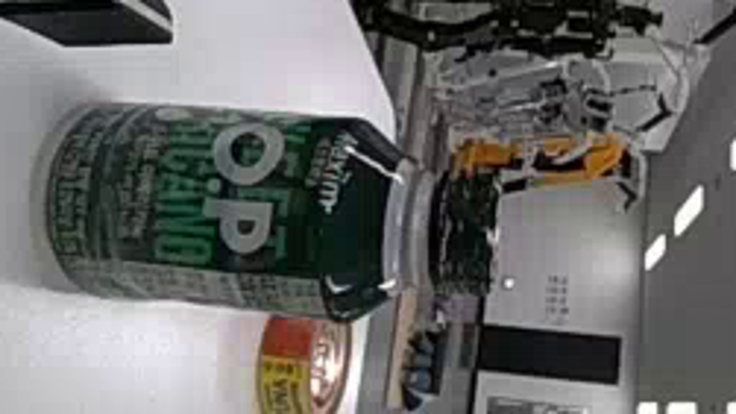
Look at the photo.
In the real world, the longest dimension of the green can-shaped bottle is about 0.12 metres.
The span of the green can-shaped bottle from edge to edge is 0.06 metres.
